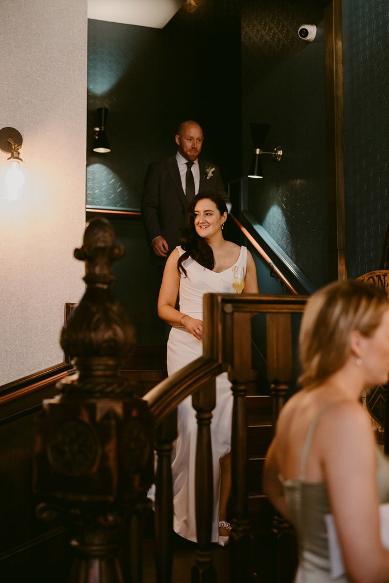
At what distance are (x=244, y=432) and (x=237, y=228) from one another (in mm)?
5306

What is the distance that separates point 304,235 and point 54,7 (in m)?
2.63

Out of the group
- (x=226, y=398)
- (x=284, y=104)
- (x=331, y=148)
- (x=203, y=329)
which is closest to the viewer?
(x=203, y=329)

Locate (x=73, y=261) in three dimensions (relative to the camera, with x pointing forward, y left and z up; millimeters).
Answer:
(3992, 729, 180)

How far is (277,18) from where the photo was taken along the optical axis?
6262 millimetres

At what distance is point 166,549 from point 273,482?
42 centimetres

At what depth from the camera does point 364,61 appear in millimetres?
4629

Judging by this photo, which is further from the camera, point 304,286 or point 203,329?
point 304,286

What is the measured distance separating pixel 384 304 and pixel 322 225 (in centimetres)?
382

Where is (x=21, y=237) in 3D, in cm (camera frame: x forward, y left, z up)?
(390, 101, 32)

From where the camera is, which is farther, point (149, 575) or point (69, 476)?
point (149, 575)

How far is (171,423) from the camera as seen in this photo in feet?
6.24

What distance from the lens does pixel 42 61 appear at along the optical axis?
13.1 feet

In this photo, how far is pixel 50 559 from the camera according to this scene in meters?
3.74

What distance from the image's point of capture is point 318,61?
5375mm

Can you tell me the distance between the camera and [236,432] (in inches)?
80.0

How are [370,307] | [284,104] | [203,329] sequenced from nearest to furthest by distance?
1. [370,307]
2. [203,329]
3. [284,104]

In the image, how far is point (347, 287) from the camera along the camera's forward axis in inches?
57.4

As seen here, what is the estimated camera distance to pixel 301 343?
60.0 inches

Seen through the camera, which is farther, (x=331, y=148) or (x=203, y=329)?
(x=331, y=148)

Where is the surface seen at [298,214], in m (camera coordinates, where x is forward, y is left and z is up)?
(5.66, -0.88, 0.66)

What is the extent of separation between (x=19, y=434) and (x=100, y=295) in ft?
8.00

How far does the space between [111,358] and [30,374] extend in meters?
2.40
